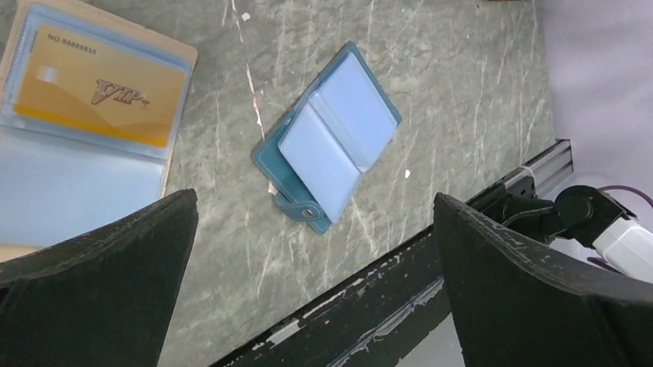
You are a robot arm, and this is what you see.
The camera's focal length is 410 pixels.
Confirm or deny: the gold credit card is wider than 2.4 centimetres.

yes

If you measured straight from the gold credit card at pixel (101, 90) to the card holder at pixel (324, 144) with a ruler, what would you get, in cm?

18.0 centimetres

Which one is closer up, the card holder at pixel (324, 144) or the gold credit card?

the gold credit card

